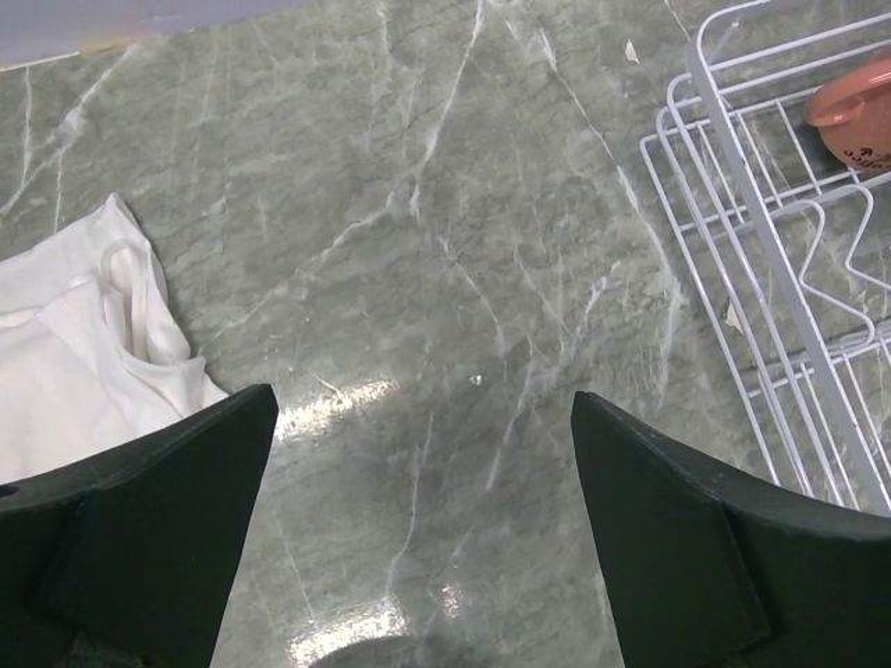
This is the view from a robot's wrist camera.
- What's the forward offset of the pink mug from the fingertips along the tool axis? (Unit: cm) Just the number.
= 23.3
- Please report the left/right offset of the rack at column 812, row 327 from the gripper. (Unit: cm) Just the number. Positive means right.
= 17.0
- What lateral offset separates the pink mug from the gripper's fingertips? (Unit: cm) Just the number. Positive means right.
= 24.7
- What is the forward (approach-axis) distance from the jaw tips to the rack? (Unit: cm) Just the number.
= 7.8
